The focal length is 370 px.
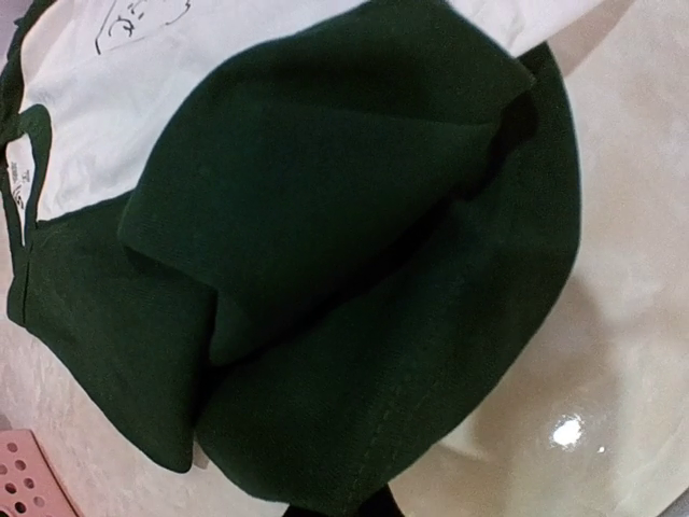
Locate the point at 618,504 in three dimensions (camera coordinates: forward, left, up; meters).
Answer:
(0.076, -0.091, -0.082)

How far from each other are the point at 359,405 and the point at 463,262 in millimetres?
44

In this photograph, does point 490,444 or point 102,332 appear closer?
point 490,444

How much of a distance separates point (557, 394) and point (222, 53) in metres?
0.175

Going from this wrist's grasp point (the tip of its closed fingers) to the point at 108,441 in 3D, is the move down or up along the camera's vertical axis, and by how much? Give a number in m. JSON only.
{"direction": "down", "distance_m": 0.046}

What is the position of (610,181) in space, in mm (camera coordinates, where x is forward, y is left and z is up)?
(89, -82, 22)

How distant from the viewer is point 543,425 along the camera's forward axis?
0.295 ft

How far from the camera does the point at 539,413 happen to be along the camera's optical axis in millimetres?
91

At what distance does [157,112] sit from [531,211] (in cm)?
15.9

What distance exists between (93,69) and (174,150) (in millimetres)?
174

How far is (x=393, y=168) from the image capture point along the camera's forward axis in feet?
0.262

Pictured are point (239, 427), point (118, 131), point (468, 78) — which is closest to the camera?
point (468, 78)

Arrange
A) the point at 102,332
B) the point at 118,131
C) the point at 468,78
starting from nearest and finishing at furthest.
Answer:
1. the point at 468,78
2. the point at 102,332
3. the point at 118,131

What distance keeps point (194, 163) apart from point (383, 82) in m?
0.050

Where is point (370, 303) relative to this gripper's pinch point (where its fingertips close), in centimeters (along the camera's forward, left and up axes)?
(0.5, -0.7, 3.9)

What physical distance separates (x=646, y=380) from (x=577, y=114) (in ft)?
0.281

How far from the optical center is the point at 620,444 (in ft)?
0.262

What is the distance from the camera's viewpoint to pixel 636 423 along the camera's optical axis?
7.9cm

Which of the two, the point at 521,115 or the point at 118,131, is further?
the point at 118,131

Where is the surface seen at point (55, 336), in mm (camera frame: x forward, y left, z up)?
(150, 152, -44)

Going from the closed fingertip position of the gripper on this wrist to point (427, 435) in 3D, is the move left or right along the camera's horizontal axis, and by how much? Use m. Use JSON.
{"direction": "right", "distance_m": 0.022}

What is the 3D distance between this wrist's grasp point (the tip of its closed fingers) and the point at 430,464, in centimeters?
3.1

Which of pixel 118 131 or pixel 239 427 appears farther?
pixel 118 131

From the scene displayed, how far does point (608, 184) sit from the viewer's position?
9.0 centimetres

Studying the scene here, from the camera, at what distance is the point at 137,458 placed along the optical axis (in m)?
0.140

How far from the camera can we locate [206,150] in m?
0.085

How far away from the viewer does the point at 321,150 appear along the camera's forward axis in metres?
0.081
